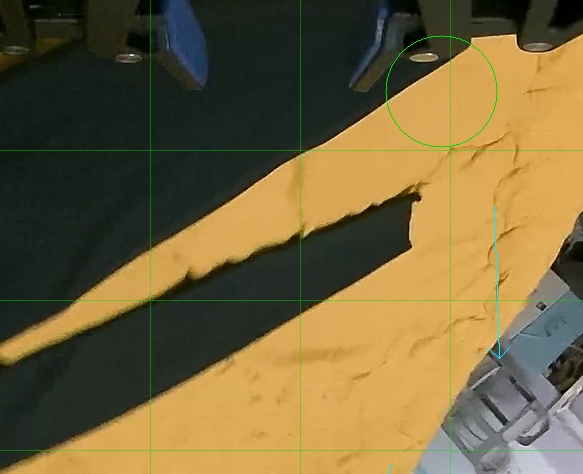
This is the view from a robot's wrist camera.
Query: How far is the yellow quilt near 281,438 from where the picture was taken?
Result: 77.8 cm
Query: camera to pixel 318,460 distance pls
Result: 96.8 cm
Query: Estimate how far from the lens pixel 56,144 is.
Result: 21.1 cm
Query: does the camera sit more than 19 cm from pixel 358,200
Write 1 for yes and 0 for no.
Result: 1
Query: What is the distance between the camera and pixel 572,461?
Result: 177.9 cm
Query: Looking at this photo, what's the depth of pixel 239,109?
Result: 25.7 cm
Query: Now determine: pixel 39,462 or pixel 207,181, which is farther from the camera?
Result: pixel 39,462
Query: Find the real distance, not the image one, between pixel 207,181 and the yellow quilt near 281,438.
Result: 60.2 cm
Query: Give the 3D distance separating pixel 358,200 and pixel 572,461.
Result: 199.2 cm
